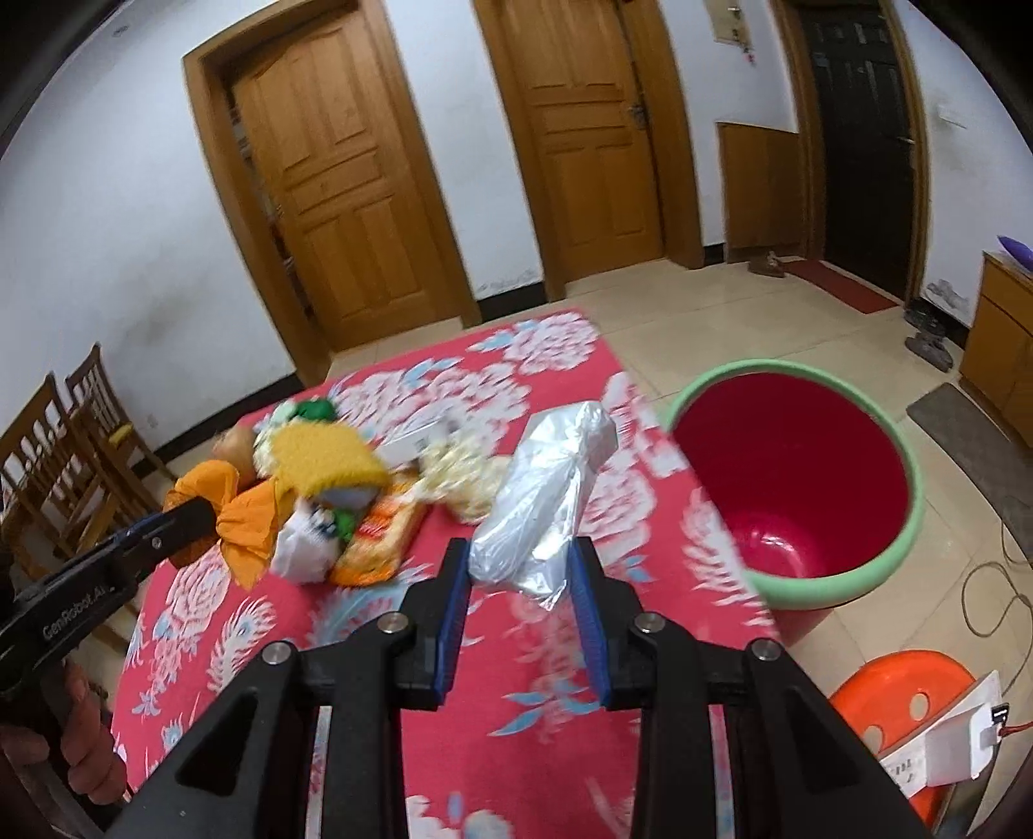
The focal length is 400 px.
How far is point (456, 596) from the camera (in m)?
0.091
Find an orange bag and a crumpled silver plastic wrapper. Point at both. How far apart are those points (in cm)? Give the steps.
Orange bag: pixel (246, 523), depth: about 15.2 cm
Crumpled silver plastic wrapper: pixel (549, 497), depth: about 12.2 cm
Offset across the image: about 13.9 cm
Depth offset = 15.2 - 12.2 = 3.0 cm
Straight-line distance = sqrt(offset across the image^2 + depth offset^2) = sqrt(13.9^2 + 3.0^2) = 14.2 cm
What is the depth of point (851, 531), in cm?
29.9
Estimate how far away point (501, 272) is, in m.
1.786
